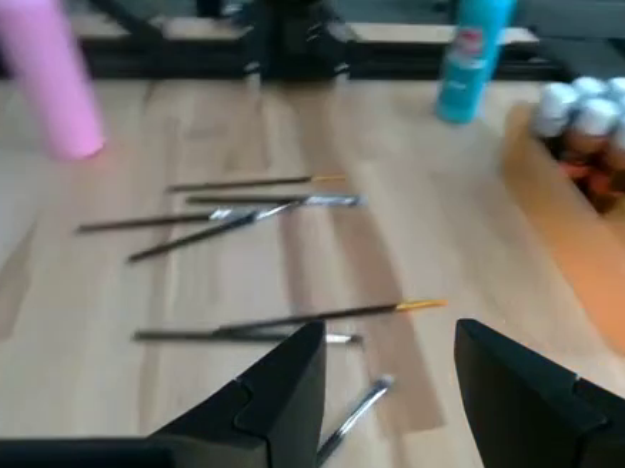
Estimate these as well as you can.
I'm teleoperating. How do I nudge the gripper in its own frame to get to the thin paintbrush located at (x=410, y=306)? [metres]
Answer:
0.031 metres right, then 0.102 metres down, then 0.218 metres forward.
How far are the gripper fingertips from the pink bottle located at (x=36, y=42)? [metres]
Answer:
0.392 metres.
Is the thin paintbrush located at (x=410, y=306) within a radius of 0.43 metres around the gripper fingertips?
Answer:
Yes.
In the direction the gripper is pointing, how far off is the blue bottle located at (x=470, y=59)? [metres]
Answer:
0.426 metres.
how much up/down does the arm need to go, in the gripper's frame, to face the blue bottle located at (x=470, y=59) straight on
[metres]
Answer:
0.079 metres up.
